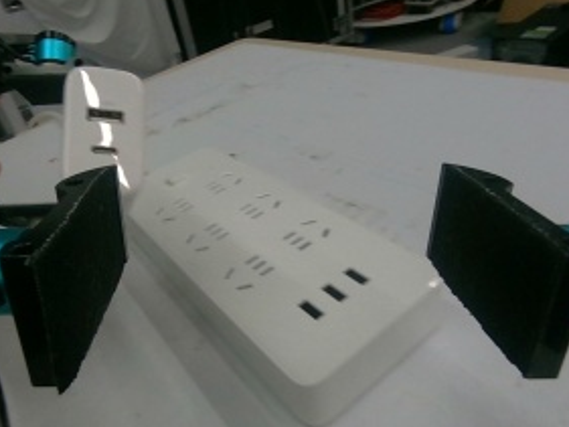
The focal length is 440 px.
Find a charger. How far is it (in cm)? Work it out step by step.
Location: (106, 134)
Opposite edges: (65, 130), (142, 130)
Apparent size = 142 - 65 = 77 px
Physical size ≈ 2.6 cm
Depth = focal length × physical size / apparent size = 440 × 2.6 / 77 = 14.9 cm
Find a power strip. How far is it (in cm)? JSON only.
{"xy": [270, 268], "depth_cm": 21.9}
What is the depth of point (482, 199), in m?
0.09
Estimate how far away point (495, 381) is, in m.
0.18
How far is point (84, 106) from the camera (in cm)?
15.0
